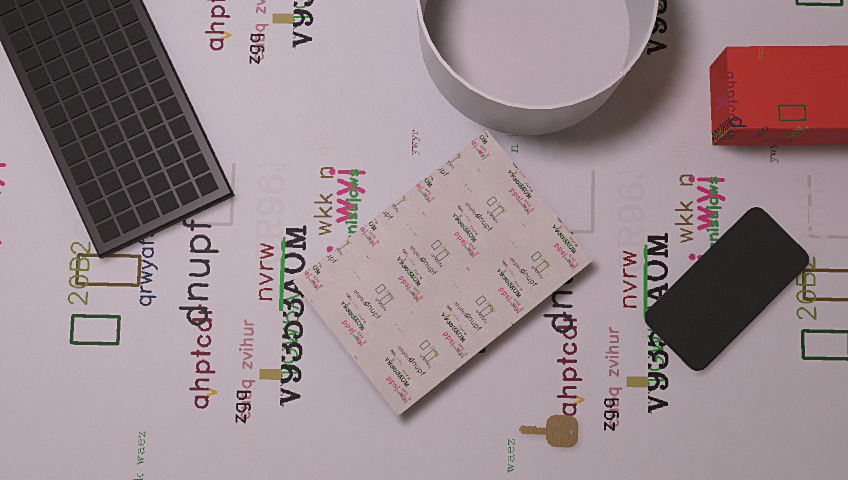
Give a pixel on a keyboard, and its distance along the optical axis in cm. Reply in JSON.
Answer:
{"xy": [112, 116], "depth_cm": 114.7}

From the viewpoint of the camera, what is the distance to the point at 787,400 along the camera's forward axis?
3.718 ft

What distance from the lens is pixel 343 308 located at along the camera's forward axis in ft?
3.672

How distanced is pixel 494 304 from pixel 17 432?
430 millimetres

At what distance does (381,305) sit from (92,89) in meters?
0.322

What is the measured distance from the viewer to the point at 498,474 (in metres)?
1.124

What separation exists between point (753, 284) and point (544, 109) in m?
0.256

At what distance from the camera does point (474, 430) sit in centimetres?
112.9

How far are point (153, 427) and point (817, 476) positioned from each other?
0.580 m

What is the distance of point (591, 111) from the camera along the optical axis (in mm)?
1143

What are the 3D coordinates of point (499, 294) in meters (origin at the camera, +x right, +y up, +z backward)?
(0.065, -0.047, -1.121)

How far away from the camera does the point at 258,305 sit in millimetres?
1142

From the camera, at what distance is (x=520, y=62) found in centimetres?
116.8

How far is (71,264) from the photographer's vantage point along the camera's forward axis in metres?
1.147

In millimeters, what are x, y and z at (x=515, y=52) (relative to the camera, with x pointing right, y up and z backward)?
(83, 169, -1169)

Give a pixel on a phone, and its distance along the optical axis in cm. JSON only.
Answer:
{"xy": [726, 288], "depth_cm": 113.7}
